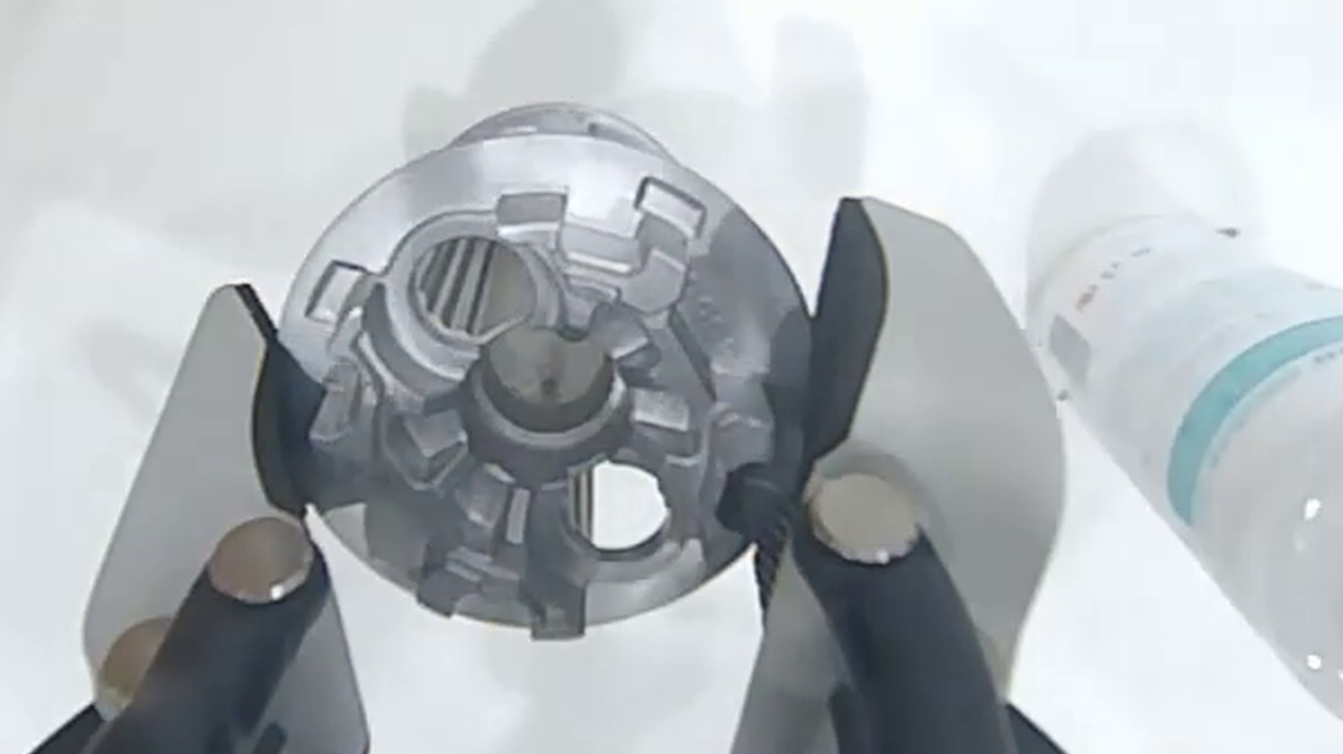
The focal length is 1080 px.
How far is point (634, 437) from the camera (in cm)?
11.4
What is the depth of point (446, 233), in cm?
11.2
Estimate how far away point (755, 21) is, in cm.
19.3
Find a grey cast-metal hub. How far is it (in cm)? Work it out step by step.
Position in the image: (542, 316)
Edge pixels: (364, 197), (728, 561)
Size in the image = √((728 − 364)² + (561 − 197)²) = 515 px
Real size ≈ 5.5 cm
Depth = focal length × real size / size in the image = 1080 × 5.5 / 515 = 11.5 cm
